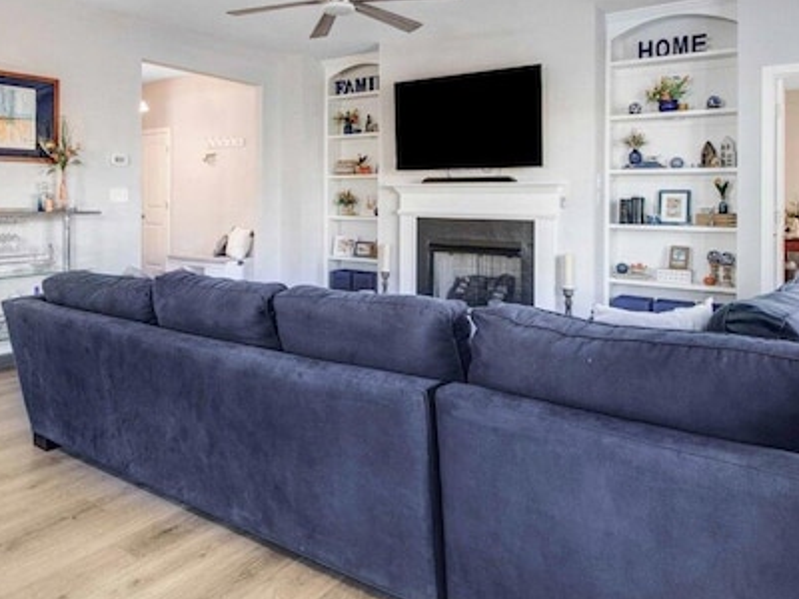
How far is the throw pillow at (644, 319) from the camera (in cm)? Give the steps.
Opposite edges: (591, 319), (713, 312)
Actual span ≈ 34.7 cm
Span in the image = √((713 - 591)² + (319 - 312)²) = 122 px
Focal length ≈ 640 px
Depth = focal length × actual span / span in the image = 640 × 34.7 / 122 = 182.0 cm
